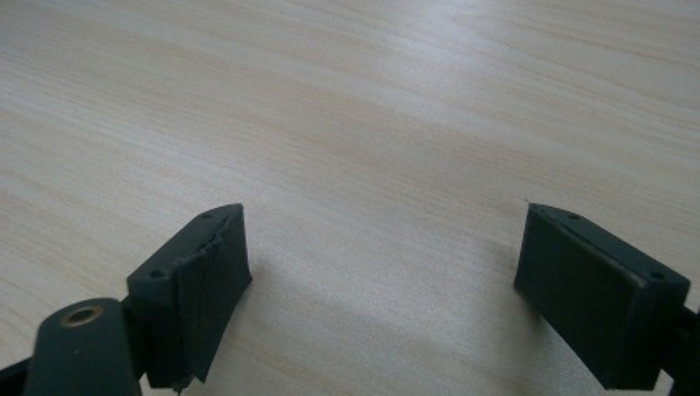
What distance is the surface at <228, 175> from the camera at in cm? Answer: It's roughly 15.9 centimeters from the lens.
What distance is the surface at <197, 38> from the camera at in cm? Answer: It's roughly 20.1 centimeters from the lens.
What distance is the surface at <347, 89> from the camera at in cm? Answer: It's roughly 18.0 centimeters from the lens.
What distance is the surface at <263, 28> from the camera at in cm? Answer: It's roughly 20.4 centimeters from the lens.
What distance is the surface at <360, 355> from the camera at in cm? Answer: It's roughly 12.3 centimeters from the lens.
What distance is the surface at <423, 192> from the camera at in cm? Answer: It's roughly 15.3 centimeters from the lens.
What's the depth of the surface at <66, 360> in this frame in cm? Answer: Roughly 5.1 centimeters from the viewpoint.
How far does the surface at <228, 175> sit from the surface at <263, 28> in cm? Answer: ~9.8 centimeters
